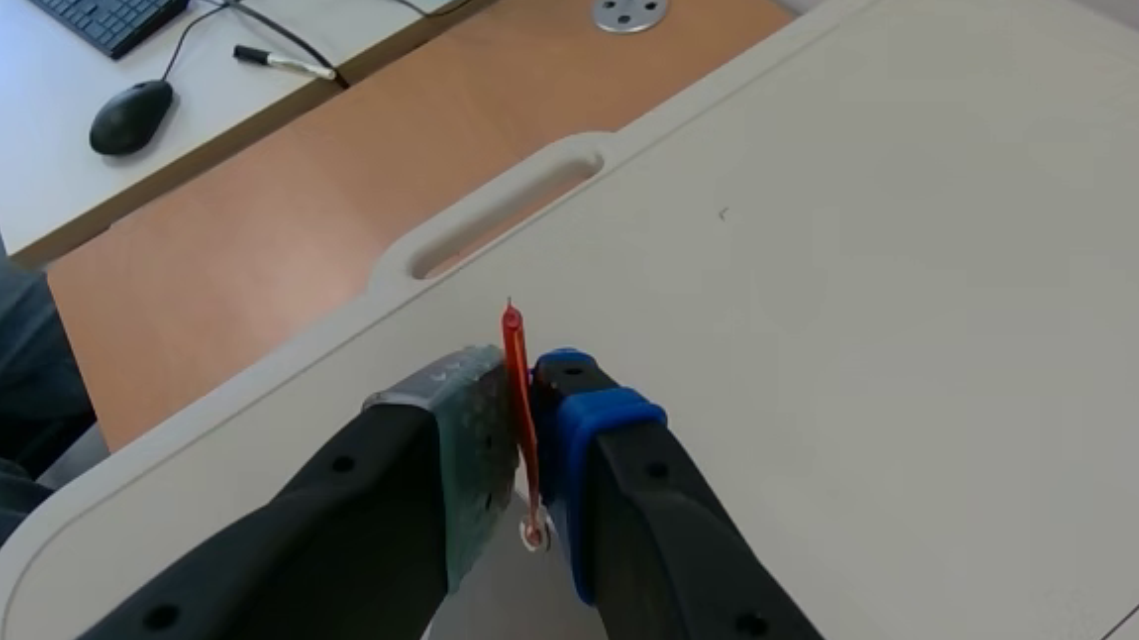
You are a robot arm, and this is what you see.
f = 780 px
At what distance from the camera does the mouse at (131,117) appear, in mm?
around 759 millimeters
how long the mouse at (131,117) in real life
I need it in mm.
around 100 millimeters
